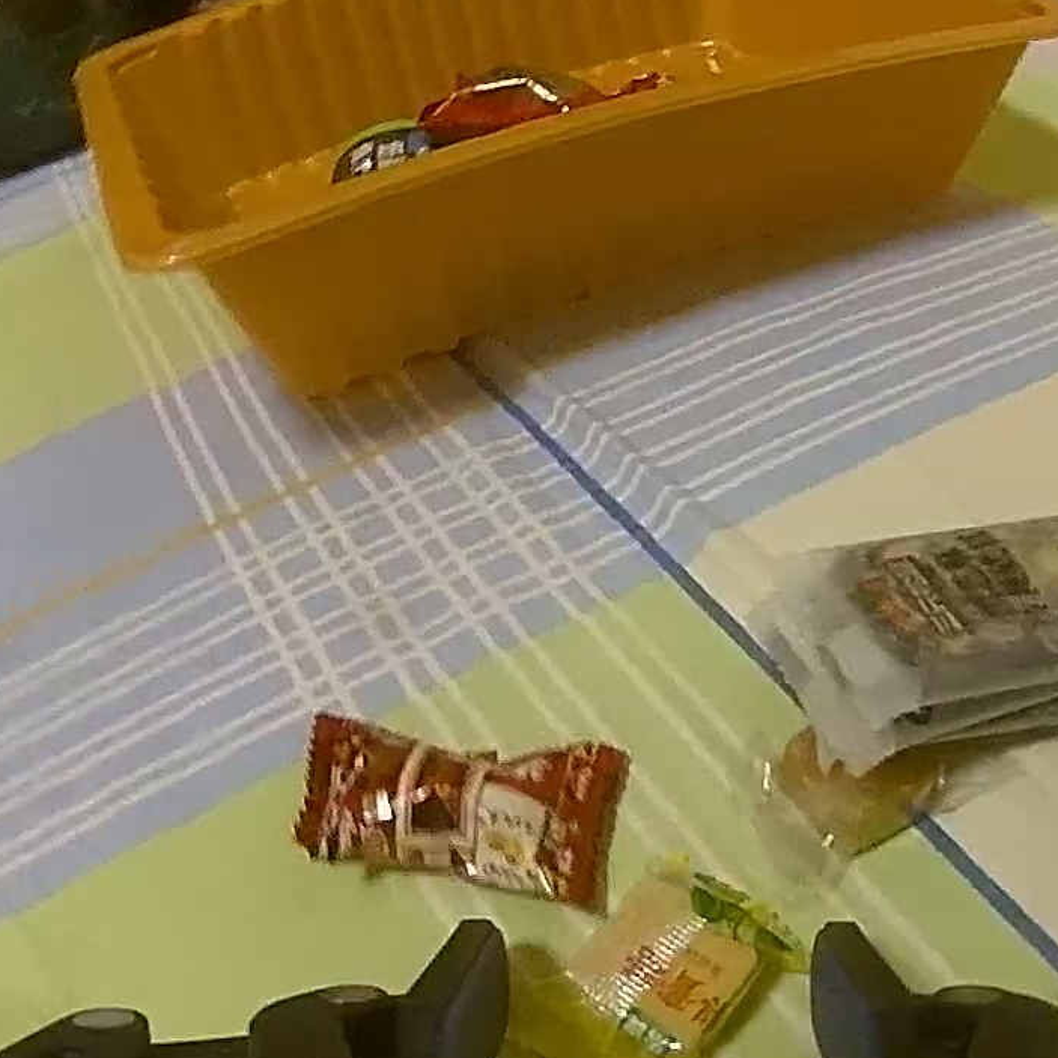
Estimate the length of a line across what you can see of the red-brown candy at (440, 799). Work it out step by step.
True size ≈ 5.5 cm
Endpoints: (304, 774), (614, 832)
Size in the image = √((614 - 304)² + (832 - 774)²) = 315 px
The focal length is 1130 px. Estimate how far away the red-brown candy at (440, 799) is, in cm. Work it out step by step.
Depth = focal length · true size / size in the image = 1130 · 5.5 / 315 = 19.7 cm
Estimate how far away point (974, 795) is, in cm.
18.7
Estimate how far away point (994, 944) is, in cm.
17.0
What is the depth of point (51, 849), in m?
0.188
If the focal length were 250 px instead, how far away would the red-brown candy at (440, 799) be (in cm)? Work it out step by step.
Depth = focal length · true size / size in the image = 250 · 5.5 / 315 = 4.4 cm
